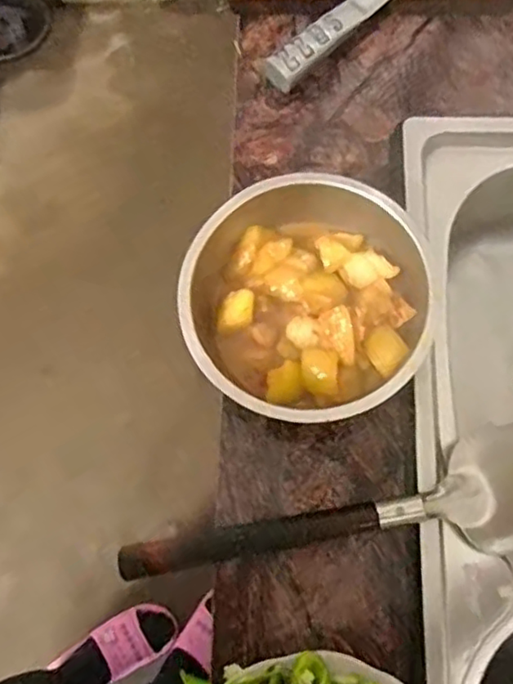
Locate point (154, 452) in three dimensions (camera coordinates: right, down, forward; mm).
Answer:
(-199, 218, 1316)

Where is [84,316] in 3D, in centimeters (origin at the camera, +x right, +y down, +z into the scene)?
(-35.4, -5.3, 137.9)

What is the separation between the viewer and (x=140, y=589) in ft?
4.02

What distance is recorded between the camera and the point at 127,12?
1.52m

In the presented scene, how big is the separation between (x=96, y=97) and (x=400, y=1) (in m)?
1.06

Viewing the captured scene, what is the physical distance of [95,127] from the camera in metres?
1.48

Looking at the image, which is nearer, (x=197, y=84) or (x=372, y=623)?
(x=372, y=623)

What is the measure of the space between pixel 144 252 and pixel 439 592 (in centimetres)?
105.1

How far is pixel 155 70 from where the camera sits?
4.910ft

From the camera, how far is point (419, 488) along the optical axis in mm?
500

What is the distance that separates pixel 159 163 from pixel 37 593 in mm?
906

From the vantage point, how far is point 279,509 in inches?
20.49

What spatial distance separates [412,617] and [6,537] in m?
1.04

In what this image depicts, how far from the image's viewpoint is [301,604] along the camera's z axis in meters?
0.50

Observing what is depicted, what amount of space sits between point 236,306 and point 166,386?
858mm

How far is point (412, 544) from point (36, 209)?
1.20 metres

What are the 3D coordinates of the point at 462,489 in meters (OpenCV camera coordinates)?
(0.159, 0.113, 0.491)

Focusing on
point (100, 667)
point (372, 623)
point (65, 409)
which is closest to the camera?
point (372, 623)

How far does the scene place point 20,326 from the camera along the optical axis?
1.40m

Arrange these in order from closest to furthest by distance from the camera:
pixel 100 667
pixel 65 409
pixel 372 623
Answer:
pixel 372 623, pixel 100 667, pixel 65 409

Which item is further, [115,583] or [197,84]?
[197,84]

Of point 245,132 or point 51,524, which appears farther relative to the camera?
point 51,524

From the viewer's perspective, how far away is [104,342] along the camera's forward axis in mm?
1364
